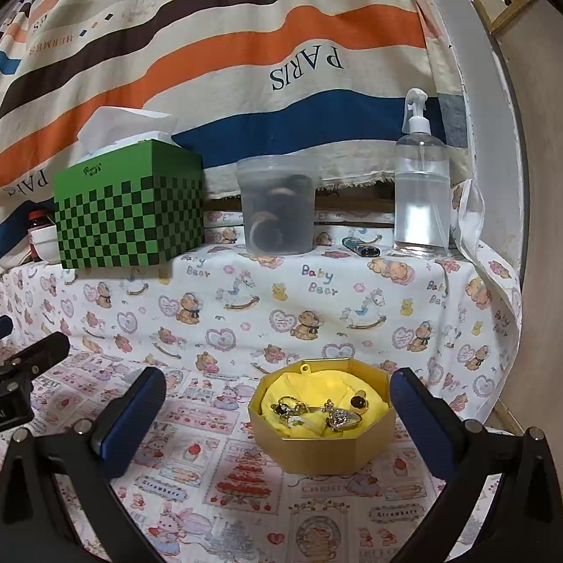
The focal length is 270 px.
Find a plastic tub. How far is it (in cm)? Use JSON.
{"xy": [279, 208], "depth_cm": 26.1}
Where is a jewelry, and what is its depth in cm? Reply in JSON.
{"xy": [341, 418], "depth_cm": 20.2}
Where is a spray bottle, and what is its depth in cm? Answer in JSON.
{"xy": [422, 191], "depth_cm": 25.9}
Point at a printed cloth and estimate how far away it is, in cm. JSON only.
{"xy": [203, 490], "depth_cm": 15.1}
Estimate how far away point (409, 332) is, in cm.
25.8
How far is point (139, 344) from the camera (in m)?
0.312
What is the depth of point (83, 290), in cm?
29.9
